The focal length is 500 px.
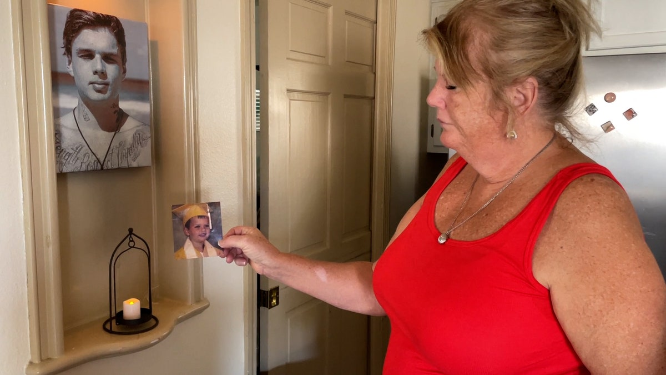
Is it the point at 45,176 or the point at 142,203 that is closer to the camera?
the point at 45,176

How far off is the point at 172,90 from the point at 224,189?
32 cm

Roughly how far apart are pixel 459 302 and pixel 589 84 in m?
1.53

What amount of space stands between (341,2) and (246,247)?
1.23m

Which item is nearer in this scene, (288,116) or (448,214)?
(448,214)

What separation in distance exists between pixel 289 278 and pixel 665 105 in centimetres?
160

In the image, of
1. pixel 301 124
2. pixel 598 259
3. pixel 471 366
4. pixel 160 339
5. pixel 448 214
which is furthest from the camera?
pixel 301 124

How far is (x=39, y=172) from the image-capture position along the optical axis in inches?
39.8

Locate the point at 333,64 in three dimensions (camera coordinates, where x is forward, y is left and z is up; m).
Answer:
(1.98, 0.00, 0.49)

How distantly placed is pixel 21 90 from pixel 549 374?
1.09 metres

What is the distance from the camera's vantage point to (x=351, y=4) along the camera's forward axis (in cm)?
208

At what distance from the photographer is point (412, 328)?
3.21 ft

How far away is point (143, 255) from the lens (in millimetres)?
1441

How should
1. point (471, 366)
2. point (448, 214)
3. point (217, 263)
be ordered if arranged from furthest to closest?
1. point (217, 263)
2. point (448, 214)
3. point (471, 366)

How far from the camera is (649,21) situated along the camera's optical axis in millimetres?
1927

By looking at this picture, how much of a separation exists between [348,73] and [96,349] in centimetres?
140

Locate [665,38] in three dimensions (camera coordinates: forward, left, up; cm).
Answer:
(189, -126, 56)

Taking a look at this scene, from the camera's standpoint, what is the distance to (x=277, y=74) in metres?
1.69

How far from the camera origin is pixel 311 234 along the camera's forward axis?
1.94 metres

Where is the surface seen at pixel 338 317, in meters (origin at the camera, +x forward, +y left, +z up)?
(2.16, -0.02, -0.56)

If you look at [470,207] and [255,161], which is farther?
[255,161]

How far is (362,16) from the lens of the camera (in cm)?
217

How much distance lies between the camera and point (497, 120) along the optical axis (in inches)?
36.0
